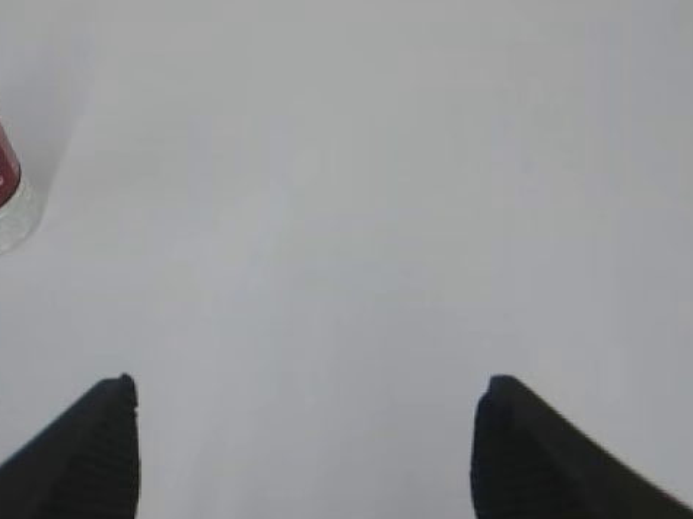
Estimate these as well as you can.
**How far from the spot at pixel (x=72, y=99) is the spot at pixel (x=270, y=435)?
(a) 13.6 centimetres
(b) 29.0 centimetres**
(b) 29.0 centimetres

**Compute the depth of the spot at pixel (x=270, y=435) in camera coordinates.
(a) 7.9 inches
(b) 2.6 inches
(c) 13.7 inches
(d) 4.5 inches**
(c) 13.7 inches

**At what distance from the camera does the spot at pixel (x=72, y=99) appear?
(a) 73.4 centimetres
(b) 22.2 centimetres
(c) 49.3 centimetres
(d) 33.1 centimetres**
(c) 49.3 centimetres

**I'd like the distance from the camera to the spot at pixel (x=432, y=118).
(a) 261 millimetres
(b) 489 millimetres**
(b) 489 millimetres

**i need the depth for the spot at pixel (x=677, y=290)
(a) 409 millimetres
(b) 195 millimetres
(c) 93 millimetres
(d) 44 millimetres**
(a) 409 millimetres

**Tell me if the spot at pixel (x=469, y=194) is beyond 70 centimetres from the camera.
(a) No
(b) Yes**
(a) No

